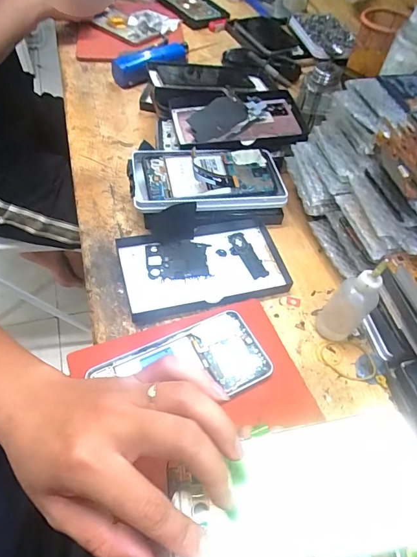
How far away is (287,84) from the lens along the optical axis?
2.015ft

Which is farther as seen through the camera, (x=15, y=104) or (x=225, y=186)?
(x=15, y=104)

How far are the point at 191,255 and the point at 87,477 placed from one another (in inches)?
10.94

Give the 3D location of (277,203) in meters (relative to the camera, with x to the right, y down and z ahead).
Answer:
(0.081, -0.087, 0.442)

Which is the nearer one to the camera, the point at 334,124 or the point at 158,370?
the point at 158,370

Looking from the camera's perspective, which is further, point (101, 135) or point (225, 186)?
point (101, 135)

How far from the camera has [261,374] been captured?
0.338m

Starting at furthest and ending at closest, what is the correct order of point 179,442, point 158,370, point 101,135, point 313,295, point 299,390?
point 101,135 > point 313,295 > point 299,390 > point 158,370 > point 179,442

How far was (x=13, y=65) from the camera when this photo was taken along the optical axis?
0.676 m

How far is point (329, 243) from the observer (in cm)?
42.7

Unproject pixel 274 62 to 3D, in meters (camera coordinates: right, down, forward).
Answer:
(0.105, -0.346, 0.627)

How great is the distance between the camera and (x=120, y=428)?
19.1 centimetres

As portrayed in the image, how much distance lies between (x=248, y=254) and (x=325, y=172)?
0.122m

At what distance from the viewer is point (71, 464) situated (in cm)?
17.9

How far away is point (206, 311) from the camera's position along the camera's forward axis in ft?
1.239

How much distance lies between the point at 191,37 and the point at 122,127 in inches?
10.70

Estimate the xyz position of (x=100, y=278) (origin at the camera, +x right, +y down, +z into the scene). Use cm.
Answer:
(-11.7, 0.1, 39.4)

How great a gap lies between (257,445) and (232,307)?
162mm

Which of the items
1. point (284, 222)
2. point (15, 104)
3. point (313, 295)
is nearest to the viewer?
point (313, 295)

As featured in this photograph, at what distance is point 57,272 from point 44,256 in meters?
0.067

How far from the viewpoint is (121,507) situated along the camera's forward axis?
177mm

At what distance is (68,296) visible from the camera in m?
1.139

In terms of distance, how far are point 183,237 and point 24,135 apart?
18.06 inches
